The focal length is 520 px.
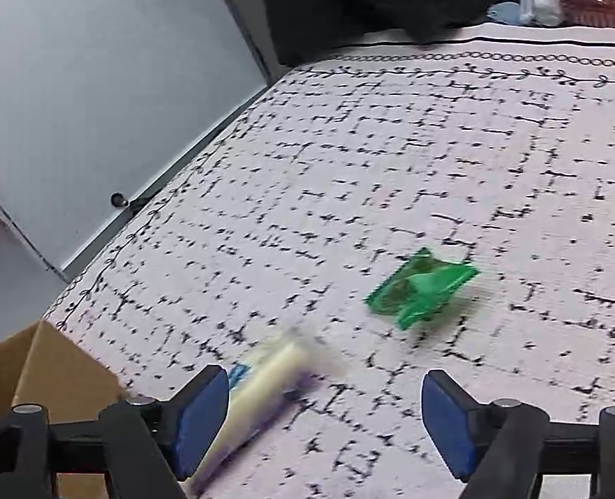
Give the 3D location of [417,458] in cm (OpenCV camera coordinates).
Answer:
(5.3, 10.2, 23.4)

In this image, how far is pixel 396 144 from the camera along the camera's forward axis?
0.434 meters

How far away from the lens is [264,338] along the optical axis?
1.140 ft

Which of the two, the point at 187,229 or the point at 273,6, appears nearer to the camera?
the point at 187,229

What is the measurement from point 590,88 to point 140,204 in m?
1.250

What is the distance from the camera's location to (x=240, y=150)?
54.7cm

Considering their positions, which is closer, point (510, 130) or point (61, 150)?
point (510, 130)

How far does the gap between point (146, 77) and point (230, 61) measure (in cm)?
30.0

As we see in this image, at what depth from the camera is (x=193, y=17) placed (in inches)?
57.42

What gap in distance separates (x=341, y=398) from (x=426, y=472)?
0.237ft

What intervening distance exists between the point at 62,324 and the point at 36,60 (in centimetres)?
103.6

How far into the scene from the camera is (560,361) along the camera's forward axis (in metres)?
0.233

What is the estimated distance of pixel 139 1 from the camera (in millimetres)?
1329

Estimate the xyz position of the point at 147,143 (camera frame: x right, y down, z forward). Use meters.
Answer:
(-0.476, -0.315, 1.479)

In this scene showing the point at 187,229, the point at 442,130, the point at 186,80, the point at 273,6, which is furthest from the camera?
the point at 186,80

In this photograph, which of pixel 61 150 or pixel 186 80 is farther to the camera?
pixel 186 80

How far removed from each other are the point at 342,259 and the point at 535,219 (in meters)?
0.137

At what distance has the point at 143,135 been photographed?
57.51 inches

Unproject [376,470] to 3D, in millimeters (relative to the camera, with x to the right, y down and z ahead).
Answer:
(34, 109, 241)

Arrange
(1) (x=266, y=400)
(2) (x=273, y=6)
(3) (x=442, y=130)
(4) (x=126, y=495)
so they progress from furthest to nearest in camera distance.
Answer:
1. (2) (x=273, y=6)
2. (3) (x=442, y=130)
3. (1) (x=266, y=400)
4. (4) (x=126, y=495)

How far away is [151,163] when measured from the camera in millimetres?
1504

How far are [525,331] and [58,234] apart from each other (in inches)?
54.32

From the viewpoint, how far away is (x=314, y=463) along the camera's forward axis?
26.0cm
